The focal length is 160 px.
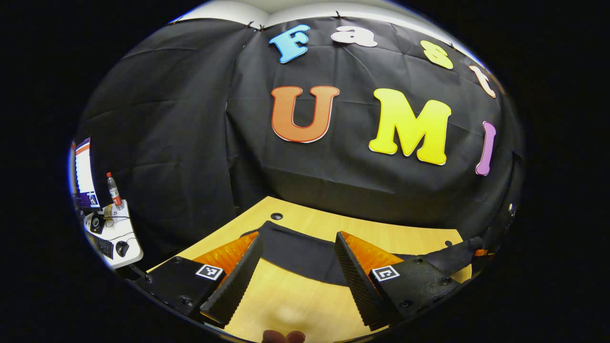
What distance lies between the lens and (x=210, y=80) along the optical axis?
0.526m

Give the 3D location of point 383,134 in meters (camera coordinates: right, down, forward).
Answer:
(0.292, -0.167, 0.489)

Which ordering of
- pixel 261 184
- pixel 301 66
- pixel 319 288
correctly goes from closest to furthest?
pixel 319 288 → pixel 301 66 → pixel 261 184

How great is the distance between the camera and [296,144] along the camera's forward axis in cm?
63.1

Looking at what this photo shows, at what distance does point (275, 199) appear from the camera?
2.473 feet

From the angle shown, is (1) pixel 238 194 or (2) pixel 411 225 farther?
(1) pixel 238 194

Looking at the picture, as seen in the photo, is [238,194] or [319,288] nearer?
[319,288]

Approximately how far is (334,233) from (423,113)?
2.041ft

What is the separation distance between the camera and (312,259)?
0.383 metres

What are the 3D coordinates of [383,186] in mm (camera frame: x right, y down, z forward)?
(312, 54, 535)

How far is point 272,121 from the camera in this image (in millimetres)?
647

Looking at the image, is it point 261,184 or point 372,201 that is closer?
point 372,201

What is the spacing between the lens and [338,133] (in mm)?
561

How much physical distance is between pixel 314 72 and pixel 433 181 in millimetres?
721

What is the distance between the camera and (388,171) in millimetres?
513

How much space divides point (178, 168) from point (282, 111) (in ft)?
1.934

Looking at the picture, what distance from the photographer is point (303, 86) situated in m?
0.561

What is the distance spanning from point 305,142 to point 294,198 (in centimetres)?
30.8

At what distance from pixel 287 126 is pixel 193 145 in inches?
18.54

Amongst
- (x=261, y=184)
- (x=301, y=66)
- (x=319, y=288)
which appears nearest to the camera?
(x=319, y=288)

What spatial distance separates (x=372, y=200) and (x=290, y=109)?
558 millimetres

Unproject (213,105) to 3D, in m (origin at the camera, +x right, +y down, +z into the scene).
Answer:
(-0.453, -0.393, 0.597)

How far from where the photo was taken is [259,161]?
0.707m
